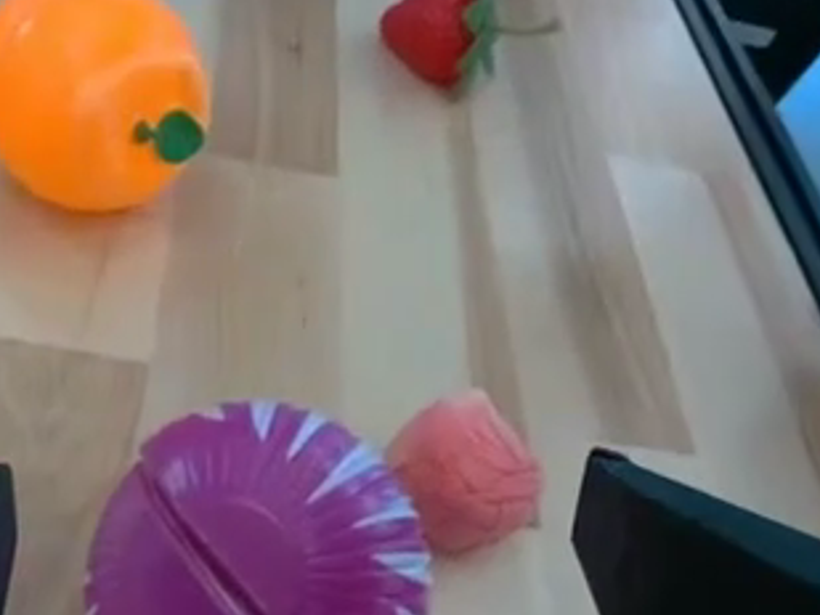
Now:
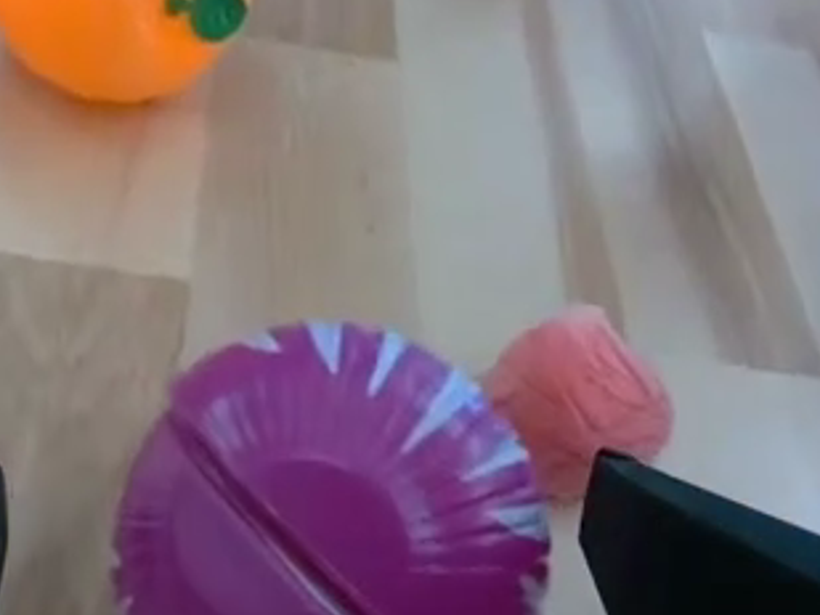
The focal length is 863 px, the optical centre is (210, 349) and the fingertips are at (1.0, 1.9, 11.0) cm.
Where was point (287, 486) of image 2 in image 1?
[221, 524]
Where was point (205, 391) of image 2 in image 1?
[166, 448]
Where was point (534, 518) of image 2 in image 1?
[415, 563]
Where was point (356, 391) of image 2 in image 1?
[278, 454]
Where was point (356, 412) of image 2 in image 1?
[277, 470]
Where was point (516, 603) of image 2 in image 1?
out of view
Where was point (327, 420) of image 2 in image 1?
[254, 475]
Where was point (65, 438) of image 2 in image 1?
[35, 493]
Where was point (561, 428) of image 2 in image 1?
[444, 490]
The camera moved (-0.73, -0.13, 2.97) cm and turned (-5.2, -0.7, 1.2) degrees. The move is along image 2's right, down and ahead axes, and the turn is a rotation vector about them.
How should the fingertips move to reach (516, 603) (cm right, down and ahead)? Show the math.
Match in image 1: out of view, so can't triangulate
Depth ≈ 9.4 cm
Right of the camera = (x - centre x) · depth / focal length = (516 - 210) · 9.4 / 863 = 3.3 cm
Down from the camera = (y - centre y) · depth / focal length = (603 - 349) · 9.4 / 863 = 2.8 cm
From the fingertips = (right, down, depth) - fingertips = (3.3, 2.8, 9.4) - (1.0, 1.9, 11.0) = (2.3, 0.9, -1.6) cm
Between the fingers? maybe
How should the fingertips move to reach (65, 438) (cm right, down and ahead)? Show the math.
Match in image 1: (35, 493)
Lens distortion: small
With the camera's turn undone = (35, 493) rotated by (5.2, 0.7, -1.2) degrees = (50, 417)
Shift in y = 417 - 438 = -21 px
Pixels from centre = 417 - 349 = 68 px
Depth = (focal length · move down - pixels from centre · move ahead) / shift = (863 · (-0.13) - 68 · 2.97) / (-21) = (-112.19 - 201.96) / (-21) = -314.15 / (-21) = 15.0 cm
Right of the camera = (x - centre x) · depth / focal length = (65 - 210) · 15.0 / 863 = -2.5 cm
Down from the camera = (y - centre y) · depth / focal length = (438 - 349) · 15.0 / 863 = 1.5 cm
From the fingertips = (right, down, depth) - fingertips = (-2.5, 1.5, 15.0) - (1.0, 1.9, 11.0) = (-3.5, -0.4, 4.0) cm
Between the fingers? no
